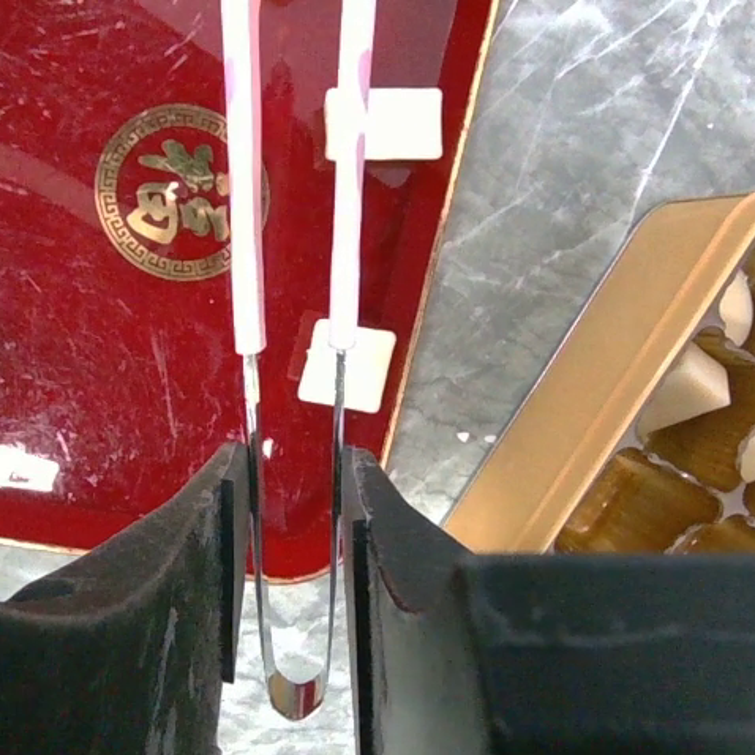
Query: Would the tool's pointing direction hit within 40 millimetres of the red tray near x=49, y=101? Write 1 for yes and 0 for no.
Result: 0
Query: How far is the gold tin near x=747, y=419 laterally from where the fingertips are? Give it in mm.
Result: right 141
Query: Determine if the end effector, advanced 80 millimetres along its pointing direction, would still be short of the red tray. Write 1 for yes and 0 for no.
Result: 1
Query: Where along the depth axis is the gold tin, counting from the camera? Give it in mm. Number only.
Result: 217
